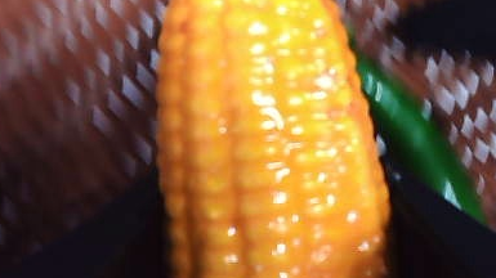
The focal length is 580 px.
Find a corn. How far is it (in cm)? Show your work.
Pixel: (269, 162)
Edges: (158, 143), (373, 132)
Size in the image = sqrt((373 - 158)^2 + (143 - 132)^2) = 215 px
Physical size: about 4.0 cm
Distance = focal length * physical size / size in the image = 580 * 4.0 / 215 = 10.8 cm
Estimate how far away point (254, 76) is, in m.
0.10
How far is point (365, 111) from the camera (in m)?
0.11
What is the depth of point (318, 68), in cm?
10.6
